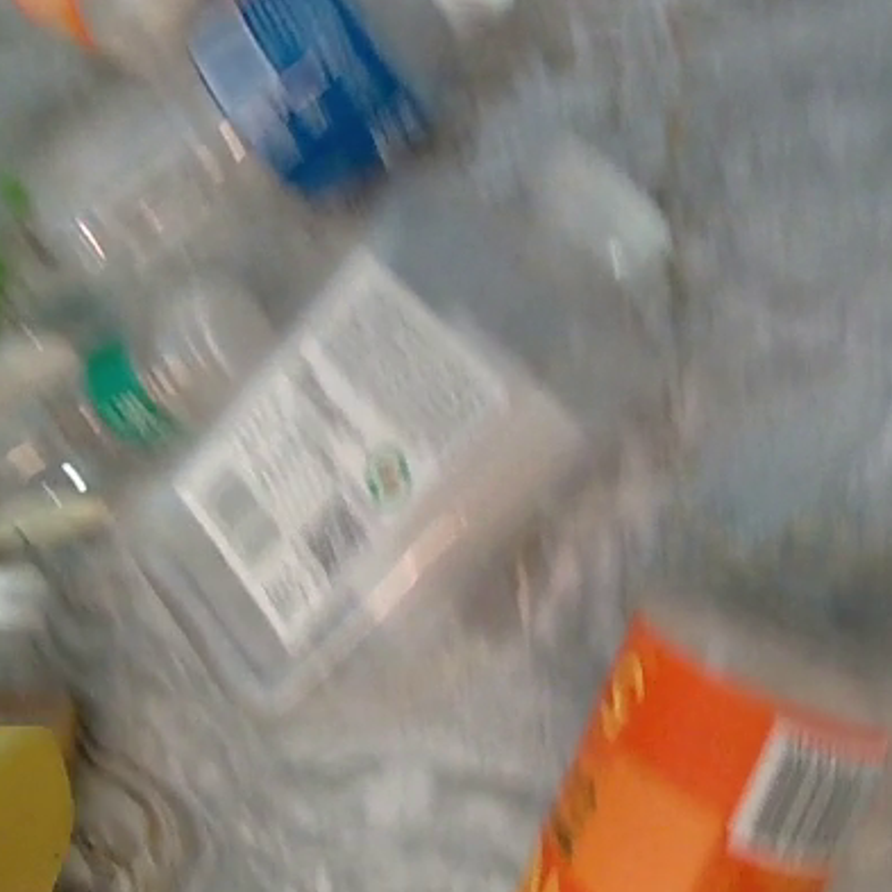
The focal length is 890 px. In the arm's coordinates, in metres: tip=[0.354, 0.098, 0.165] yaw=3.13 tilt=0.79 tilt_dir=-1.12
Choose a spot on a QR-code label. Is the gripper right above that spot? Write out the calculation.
QR-code label: at (809, 790)
Where the gripper would land: (686, 711)
Error right in the image ≈ 0.020 m
Error up in the image ≈ -0.015 m
Image right, in the arm's axes = (cos(yaw), sin(yaw)) = (cos(3.13), sin(3.13)) = (-1.000, 0.012)
Image up, in the arm's axes = (-sin(yaw), cos(yaw)) = (-0.012, -1.000)
Move = error right * image right + error up * image up = 0.020 * (-1.000, 0.012) + (-0.015) * (-0.012, -1.000) = (-0.020, 0.015) m
New position = tip + move = (0.354, 0.098) + (-0.020, 0.015) = (0.334, 0.113) m
Length of the move = sqrt((-0.020)^2 + 0.015^2) = 0.025 m
Lined up (within 0.02 m)? 0.025 >= 0.02, so no
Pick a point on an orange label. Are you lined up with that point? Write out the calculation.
Orange label: at (711, 795)
Where the gripper would land: (686, 711)
Error right in the image ≈ 0.003 m
Error up in the image ≈ -0.015 m
Image right, in the arm's axes = (cos(yaw), sin(yaw)) = (cos(3.13), sin(3.13)) = (-1.000, 0.012)
Image up, in the arm's axes = (-sin(yaw), cos(yaw)) = (-0.012, -1.000)
Move = error right * image right + error up * image up = 0.003 * (-1.000, 0.012) + (-0.015) * (-0.012, -1.000) = (-0.003, 0.015) m
New position = tip + move = (0.354, 0.098) + (-0.003, 0.015) = (0.351, 0.113) m
Length of the move = sqrt((-0.003)^2 + 0.015^2) = 0.015 m
Lined up (within 0.02 m)? 0.015 < 0.02, so yes
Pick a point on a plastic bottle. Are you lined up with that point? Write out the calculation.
Plastic bottle: at (475, 346)
Where the gripper would land: (686, 711)
Error right in the image ≈ -0.047 m
Error up in the image ≈ 0.083 m
Image right, in the arm's axes = (cos(yaw), sin(yaw)) = (cos(3.13), sin(3.13)) = (-1.000, 0.012)
Image up, in the arm's axes = (-sin(yaw), cos(yaw)) = (-0.012, -1.000)
Move = error right * image right + error up * image up = -0.047 * (-1.000, 0.012) + 0.083 * (-0.012, -1.000) = (0.046, -0.084) m
New position = tip + move = (0.354, 0.098) + (0.046, -0.084) = (0.400, 0.014) m
Length of the move = sqrt(0.046^2 + (-0.084)^2) = 0.096 m
Lined up (within 0.02 m)? 0.096 >= 0.02, so no
